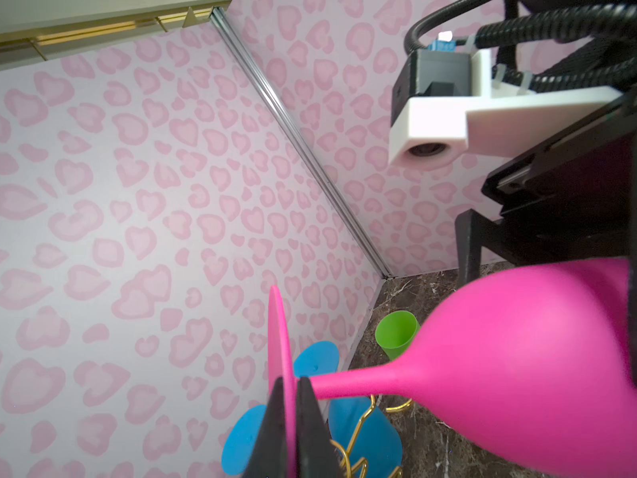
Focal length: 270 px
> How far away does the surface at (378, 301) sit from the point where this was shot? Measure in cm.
89.4 cm
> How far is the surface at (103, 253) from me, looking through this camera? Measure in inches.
18.1 in
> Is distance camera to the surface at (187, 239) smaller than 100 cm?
Yes
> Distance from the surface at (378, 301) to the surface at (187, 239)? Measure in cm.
61.2 cm
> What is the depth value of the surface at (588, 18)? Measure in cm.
12.7 cm
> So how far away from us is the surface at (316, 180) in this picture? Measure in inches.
35.6 in
